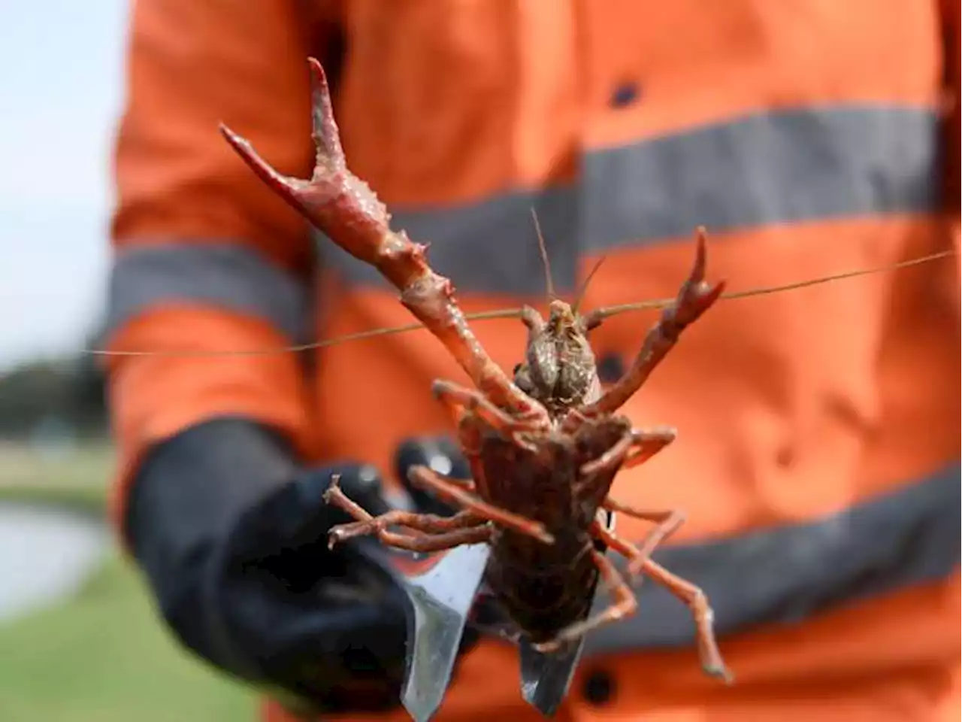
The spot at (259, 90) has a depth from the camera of 117.3 centimetres.
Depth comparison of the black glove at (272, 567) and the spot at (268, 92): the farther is the spot at (268, 92).
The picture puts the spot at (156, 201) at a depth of 119.2 centimetres.
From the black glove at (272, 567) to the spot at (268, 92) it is 34.8 centimetres.
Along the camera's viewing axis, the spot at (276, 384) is 117.3 centimetres out.
